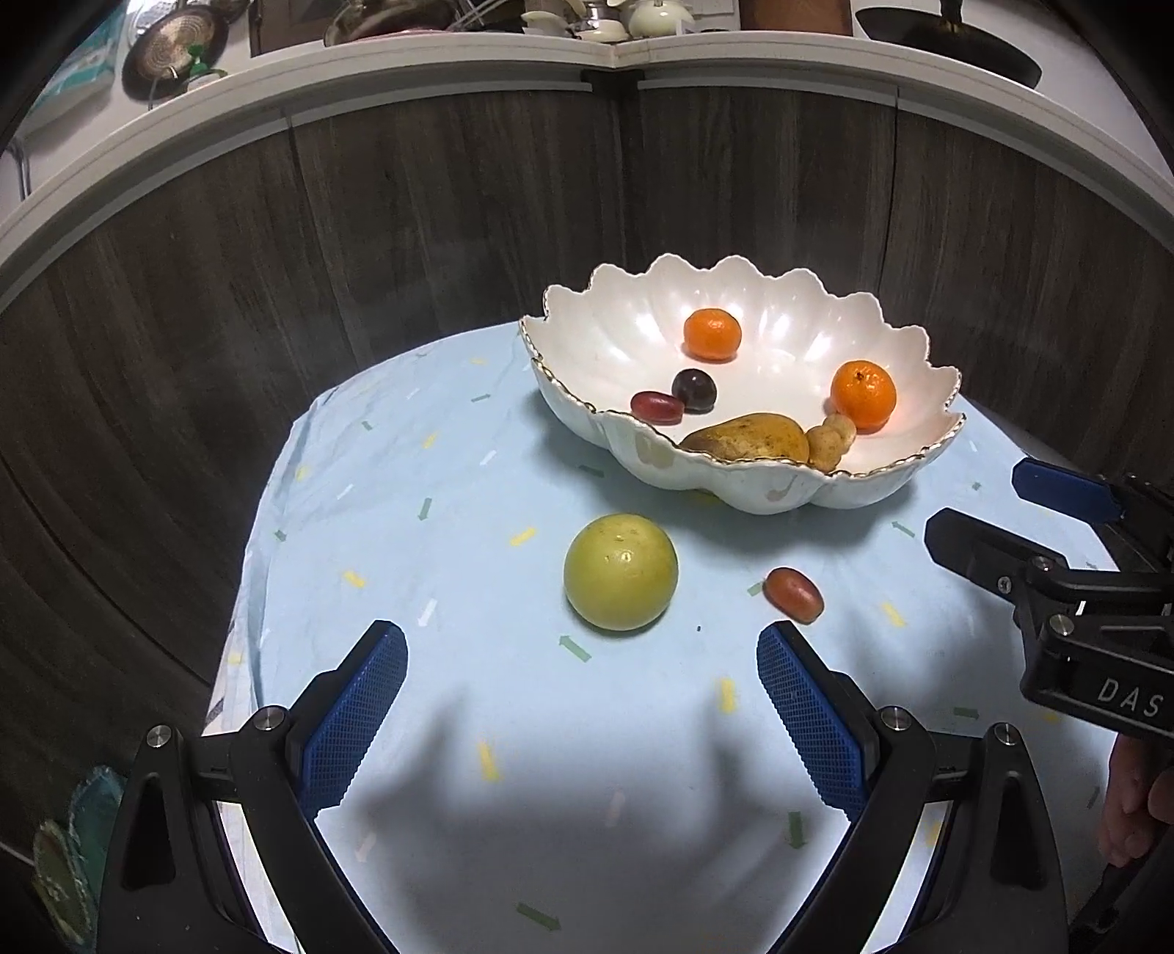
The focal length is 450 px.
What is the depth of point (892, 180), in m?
0.299
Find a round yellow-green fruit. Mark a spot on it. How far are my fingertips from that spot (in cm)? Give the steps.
Where the fingertips would meet: at (581, 615), depth ≈ 13.1 cm
Round yellow-green fruit: at (621, 561), depth ≈ 16.3 cm
Ahead = object depth − fingertip depth = 16.3 − 13.1 = 3.2 cm
Right of the fingertips ≈ 1.5 cm
Down from the fingertips ≈ -1.2 cm
Distance = √(ahead² + right² + down²) = √(3.2² + 1.5² + (-1.2)²) = 3.7 cm
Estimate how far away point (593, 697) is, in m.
0.164
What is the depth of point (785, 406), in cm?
28.4
